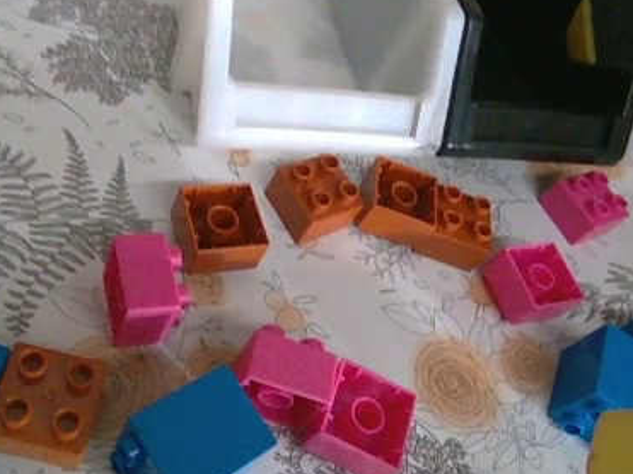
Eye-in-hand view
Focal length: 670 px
### Suppose I flip the picture like a mirror. Where does the blue brick at pixel (x=188, y=442) land relative to the orange brick at pixel (x=46, y=396): left or right?
left

### To place a cup beside the orange brick at pixel (x=46, y=396) on the side away from the pink brick at pixel (x=145, y=297), should it go left or right of the orange brick at pixel (x=46, y=396) in the image?
left

### If a waterline drawn on the image rose steadily from its bottom edge, which of the pink brick at pixel (x=145, y=297) or the orange brick at pixel (x=46, y=396) would it reach first?
the orange brick

### When handing tools across in bottom-to-top image order, which of the orange brick at pixel (x=46, y=396) or the pink brick at pixel (x=145, y=297) passes over last?
the pink brick

### Should the camera pan left to bring the blue brick at pixel (x=188, y=442) to the centre of the shot?
yes

